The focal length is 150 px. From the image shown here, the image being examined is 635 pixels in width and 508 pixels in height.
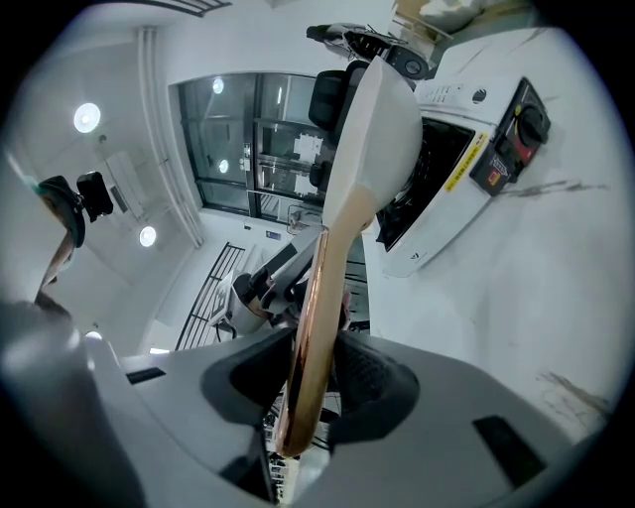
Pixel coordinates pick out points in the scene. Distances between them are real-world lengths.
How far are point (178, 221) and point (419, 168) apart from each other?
223.45 inches

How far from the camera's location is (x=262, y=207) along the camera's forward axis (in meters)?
3.958

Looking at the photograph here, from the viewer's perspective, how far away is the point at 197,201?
363.8 centimetres

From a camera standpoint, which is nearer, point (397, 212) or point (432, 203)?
point (432, 203)

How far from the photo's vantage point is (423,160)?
16.9 centimetres

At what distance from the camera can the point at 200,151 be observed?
105.02 inches

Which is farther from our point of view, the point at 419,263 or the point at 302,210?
the point at 302,210

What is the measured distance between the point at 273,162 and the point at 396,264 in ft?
11.335

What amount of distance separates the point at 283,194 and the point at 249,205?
3.551ft

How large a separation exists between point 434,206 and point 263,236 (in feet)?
14.758

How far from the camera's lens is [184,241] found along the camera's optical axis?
4037 mm

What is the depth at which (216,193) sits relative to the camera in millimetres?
3698

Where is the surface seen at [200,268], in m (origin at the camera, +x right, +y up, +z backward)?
(-3.450, -0.369, -3.958)

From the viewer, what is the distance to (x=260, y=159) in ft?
9.177

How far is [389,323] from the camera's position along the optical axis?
0.296 meters

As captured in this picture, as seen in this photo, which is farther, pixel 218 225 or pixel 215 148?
pixel 218 225

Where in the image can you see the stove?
(466,149)

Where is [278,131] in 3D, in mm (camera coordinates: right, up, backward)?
(-671, 2379, -2328)
